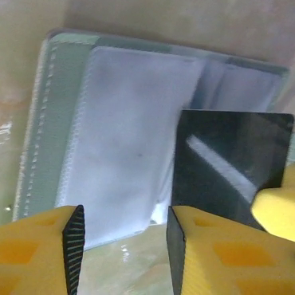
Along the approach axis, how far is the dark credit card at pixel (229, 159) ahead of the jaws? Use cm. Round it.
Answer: About 5 cm.
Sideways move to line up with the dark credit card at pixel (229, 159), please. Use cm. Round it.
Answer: 5 cm to the right, roughly.
